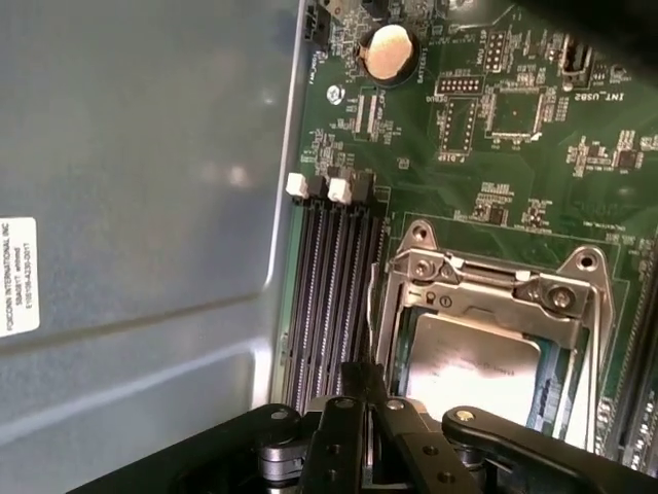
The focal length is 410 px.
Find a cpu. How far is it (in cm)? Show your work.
Location: (473, 360)
Endpoints: (409, 360), (534, 393)
Size in pixels = sqrt((534 - 409)**2 + (393 - 360)**2) = 129 px
Physical size ~ 4.3 cm
Distance from the camera = focal length * physical size / size in pixels = 410 * 4.3 / 129 = 13.7 cm
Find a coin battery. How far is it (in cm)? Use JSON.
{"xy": [390, 53], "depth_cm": 15.2}
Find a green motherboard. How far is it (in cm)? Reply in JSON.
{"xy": [514, 175], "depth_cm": 13.8}
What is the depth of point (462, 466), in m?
0.081
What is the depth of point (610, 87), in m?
0.122
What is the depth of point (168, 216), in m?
0.136
